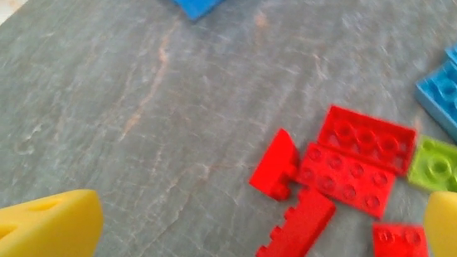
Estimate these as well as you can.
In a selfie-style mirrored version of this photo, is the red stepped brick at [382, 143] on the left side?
yes
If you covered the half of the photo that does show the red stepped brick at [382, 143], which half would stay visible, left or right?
left
